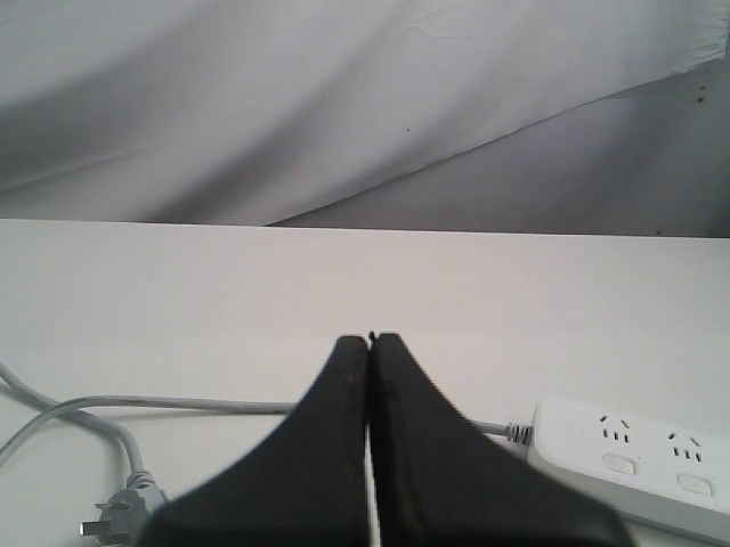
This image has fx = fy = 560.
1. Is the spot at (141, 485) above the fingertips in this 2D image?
No.
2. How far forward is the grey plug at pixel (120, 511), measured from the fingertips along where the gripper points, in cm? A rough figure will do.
About 12 centimeters.
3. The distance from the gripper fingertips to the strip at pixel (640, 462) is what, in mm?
roughly 294 millimeters
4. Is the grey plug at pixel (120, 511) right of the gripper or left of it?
Should be left.
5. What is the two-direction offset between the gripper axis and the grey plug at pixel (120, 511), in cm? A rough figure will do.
Move the gripper 12 centimeters to the left and 15 centimeters down.
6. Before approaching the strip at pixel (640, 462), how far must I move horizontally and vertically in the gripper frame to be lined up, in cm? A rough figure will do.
Aligning the claw with the strip at pixel (640, 462) in the gripper's own frame takes 17 centimeters to the right and 17 centimeters down.
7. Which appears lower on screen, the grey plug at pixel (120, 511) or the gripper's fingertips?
The grey plug at pixel (120, 511) is lower in the photo.
